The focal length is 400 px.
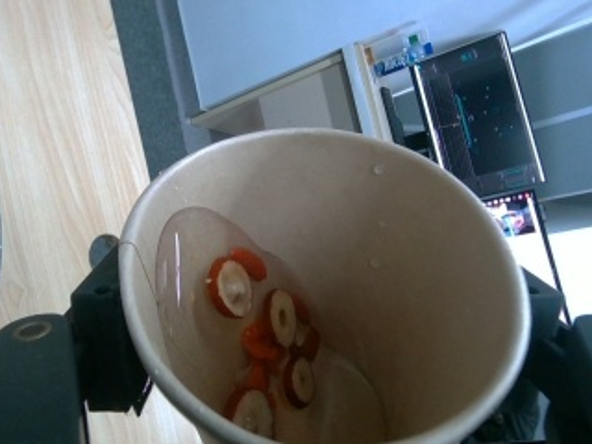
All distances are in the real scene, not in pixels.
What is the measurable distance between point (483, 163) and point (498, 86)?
307 mm

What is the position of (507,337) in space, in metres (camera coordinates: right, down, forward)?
(0.035, 0.019, 0.071)

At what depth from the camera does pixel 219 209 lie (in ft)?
0.337

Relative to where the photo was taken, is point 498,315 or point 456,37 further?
point 456,37

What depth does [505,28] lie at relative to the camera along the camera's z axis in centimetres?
160.6

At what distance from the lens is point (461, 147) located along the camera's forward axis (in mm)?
1686

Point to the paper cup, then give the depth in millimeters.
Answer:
[389, 241], 110 millimeters

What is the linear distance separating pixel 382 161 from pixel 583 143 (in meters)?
2.134

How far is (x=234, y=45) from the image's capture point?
1534mm

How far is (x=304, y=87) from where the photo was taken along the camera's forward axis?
1.475 m

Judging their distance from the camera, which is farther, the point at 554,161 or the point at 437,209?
the point at 554,161

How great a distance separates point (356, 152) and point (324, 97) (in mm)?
1414

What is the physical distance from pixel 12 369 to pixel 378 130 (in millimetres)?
1414

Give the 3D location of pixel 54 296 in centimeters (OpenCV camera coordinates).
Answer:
(-20.2, 6.3, 31.9)

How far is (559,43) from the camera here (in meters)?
1.817

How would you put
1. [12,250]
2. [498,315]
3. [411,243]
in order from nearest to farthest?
[498,315]
[411,243]
[12,250]

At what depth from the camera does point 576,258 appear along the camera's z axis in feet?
9.111

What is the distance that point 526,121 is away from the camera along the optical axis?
5.312 feet
